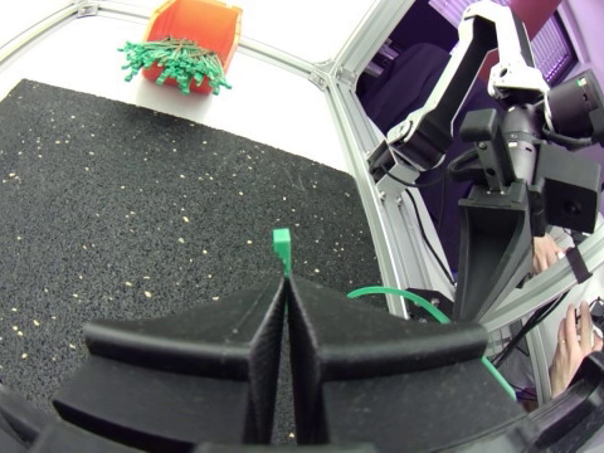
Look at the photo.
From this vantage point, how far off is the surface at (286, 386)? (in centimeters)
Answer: Maybe 23.4 cm.
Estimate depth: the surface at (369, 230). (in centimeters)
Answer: About 42.4 cm.
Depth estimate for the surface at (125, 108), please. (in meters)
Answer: Depth: 0.309 m.
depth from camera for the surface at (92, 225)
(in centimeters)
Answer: Approximately 21.7 cm.
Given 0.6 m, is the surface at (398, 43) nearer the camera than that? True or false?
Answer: false
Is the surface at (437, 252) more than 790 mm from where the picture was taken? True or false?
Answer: false
